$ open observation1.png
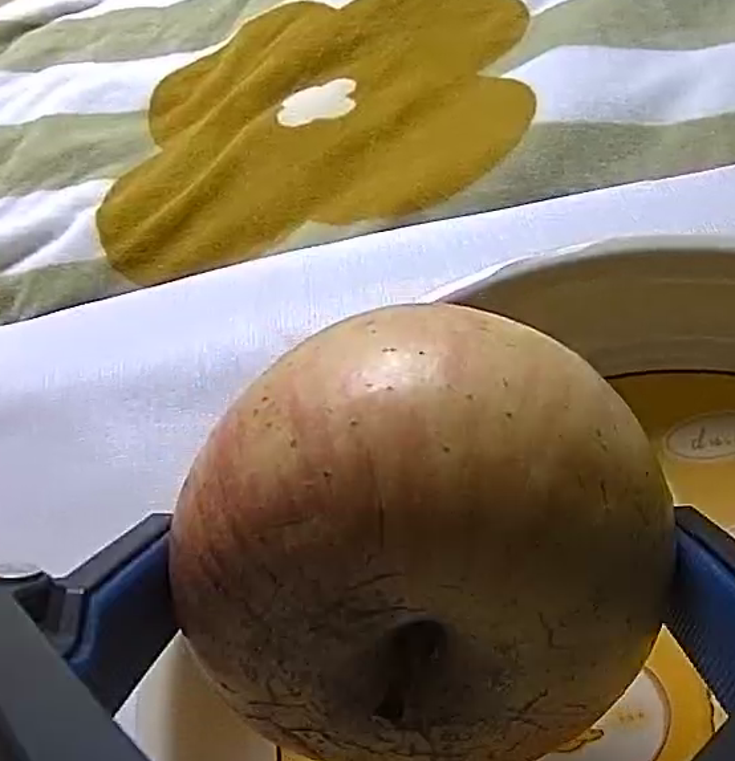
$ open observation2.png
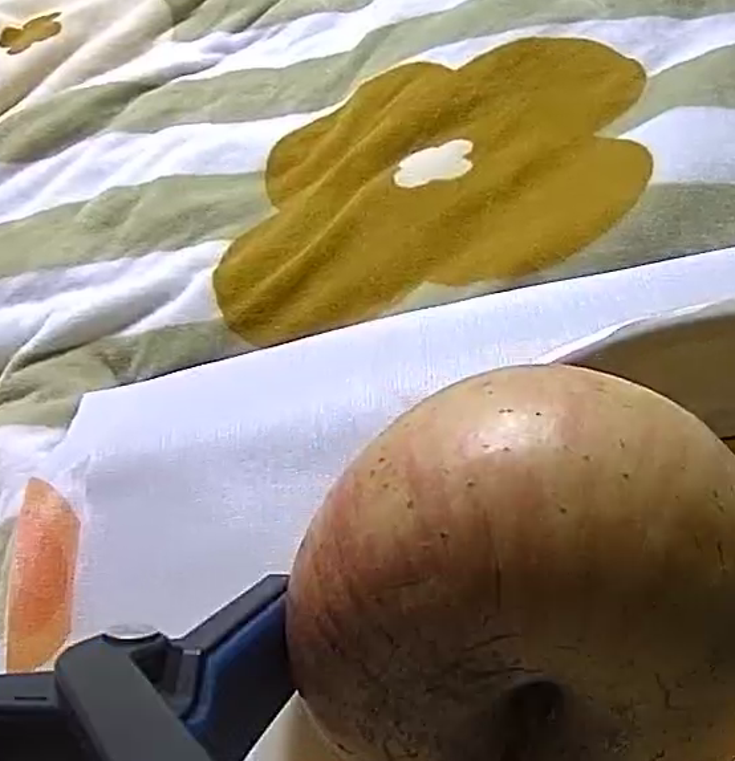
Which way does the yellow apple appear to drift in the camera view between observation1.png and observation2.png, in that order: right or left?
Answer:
Right.
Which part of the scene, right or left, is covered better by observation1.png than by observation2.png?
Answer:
Right.
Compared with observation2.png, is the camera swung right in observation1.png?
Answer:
Yes.
